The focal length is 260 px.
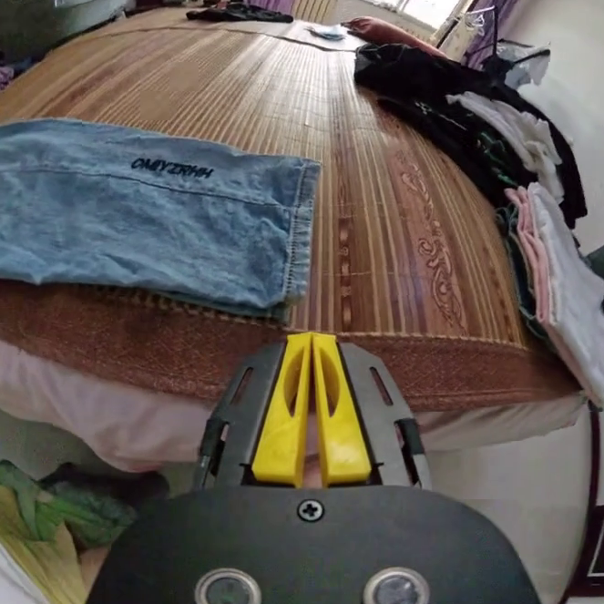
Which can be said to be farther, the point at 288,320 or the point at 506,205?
the point at 506,205

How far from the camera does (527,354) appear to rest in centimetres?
22.9

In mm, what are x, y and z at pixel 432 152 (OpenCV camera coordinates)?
(226, -263, 374)

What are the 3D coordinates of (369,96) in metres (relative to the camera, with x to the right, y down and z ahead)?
(0.144, -0.453, 0.451)

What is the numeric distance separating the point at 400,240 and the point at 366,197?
0.07 m

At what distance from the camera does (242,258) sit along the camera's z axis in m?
0.21

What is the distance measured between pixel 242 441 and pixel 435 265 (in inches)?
9.91

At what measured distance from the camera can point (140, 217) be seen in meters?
0.21

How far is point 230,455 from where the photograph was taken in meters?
0.06

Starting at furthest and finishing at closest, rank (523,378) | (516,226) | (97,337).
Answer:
(516,226)
(523,378)
(97,337)

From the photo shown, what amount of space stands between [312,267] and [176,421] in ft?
0.59

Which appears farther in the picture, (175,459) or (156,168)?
(156,168)

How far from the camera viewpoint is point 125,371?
0.549 feet

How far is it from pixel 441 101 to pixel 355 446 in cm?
74.1

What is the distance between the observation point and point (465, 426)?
23.2 centimetres

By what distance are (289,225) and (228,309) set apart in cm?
9.2

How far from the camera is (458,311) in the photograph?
0.23 meters

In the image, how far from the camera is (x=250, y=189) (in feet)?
0.82

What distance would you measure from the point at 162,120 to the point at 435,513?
471mm

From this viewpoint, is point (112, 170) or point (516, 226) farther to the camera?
point (516, 226)

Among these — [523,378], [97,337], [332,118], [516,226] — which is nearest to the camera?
[97,337]

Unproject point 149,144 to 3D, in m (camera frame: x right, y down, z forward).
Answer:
(-0.190, -0.195, 0.254)

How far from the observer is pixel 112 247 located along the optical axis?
0.628 ft
